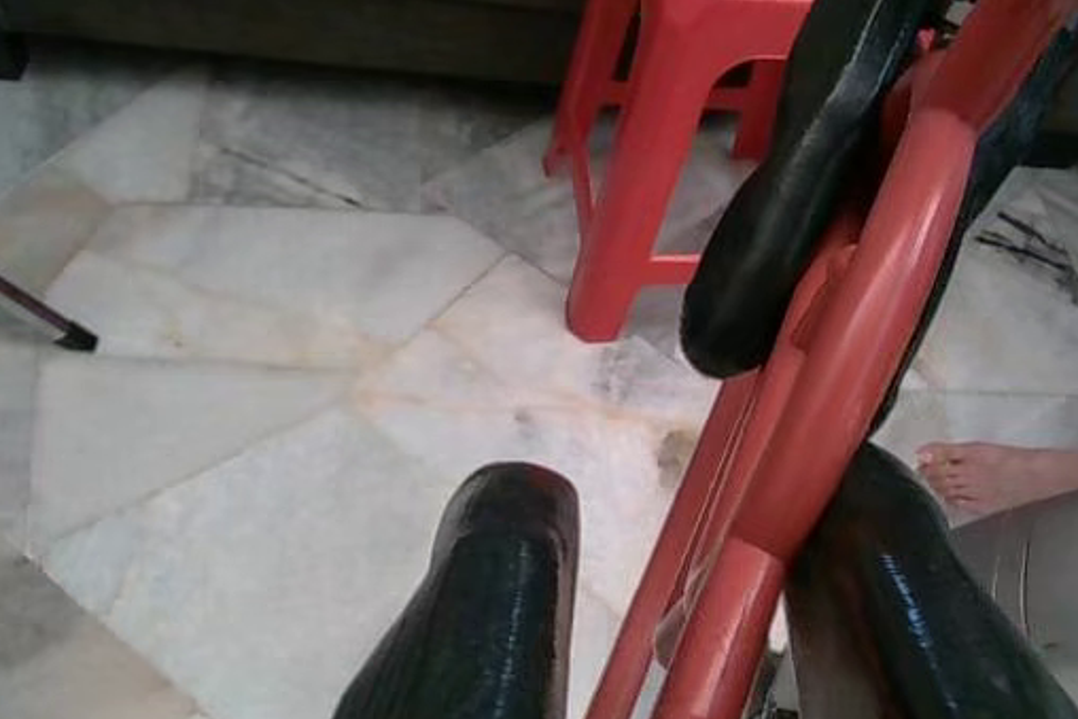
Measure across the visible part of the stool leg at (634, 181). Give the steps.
Real size ≈ 6.8 cm
Opposite edges: (608, 174), (671, 192)
Size in pixels = √((671 - 608)² + (192 - 174)²) = 66 px
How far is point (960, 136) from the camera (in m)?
0.080
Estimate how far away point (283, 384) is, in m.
0.953
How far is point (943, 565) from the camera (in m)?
0.070
